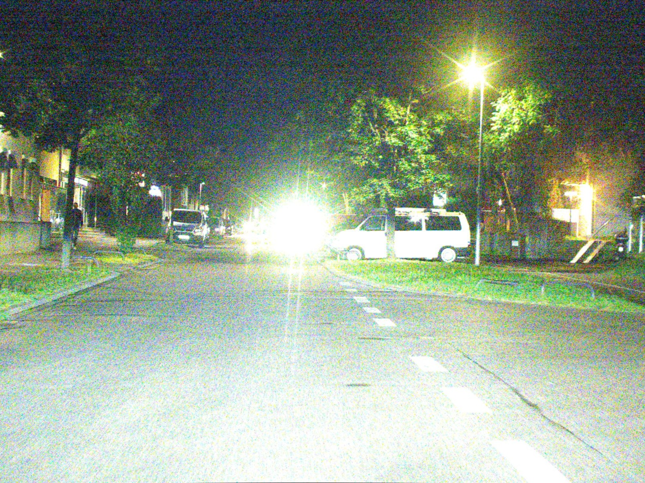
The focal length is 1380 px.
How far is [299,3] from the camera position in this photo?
47.4m

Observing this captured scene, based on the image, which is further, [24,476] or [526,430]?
[526,430]

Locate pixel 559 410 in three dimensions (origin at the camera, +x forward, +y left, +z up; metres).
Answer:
(11.11, -1.90, -1.35)

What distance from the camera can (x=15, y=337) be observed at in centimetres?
1729

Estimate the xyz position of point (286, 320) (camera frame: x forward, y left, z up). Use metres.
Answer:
(20.89, 0.55, -1.18)

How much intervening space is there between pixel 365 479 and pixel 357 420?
2312mm

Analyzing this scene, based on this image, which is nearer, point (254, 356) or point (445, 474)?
point (445, 474)

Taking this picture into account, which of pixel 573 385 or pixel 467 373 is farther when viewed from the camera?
pixel 467 373

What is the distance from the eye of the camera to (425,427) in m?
10.2

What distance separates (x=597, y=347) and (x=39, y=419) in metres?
8.57

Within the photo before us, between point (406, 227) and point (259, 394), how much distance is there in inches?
1392

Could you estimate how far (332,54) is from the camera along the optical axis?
46904 millimetres

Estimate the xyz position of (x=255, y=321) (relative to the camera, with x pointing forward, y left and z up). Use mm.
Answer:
(20315, 985, -1175)

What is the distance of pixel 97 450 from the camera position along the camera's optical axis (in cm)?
896

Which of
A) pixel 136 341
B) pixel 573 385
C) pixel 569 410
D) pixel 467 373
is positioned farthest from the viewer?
pixel 136 341

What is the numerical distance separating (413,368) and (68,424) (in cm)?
503

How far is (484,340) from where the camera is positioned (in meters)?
17.8

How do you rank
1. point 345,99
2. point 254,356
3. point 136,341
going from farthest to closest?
point 345,99 > point 136,341 > point 254,356

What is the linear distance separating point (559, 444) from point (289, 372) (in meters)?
4.63

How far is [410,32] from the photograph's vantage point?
44.3 meters

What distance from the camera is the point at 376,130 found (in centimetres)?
4819

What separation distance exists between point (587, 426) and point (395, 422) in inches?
57.1

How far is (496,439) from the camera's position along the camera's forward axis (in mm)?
9826
